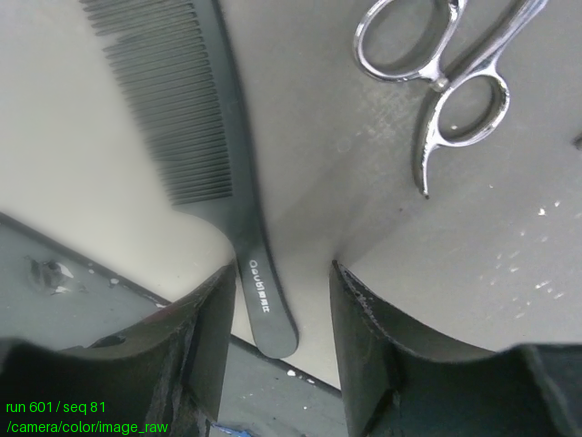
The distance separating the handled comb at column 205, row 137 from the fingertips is 6 centimetres.
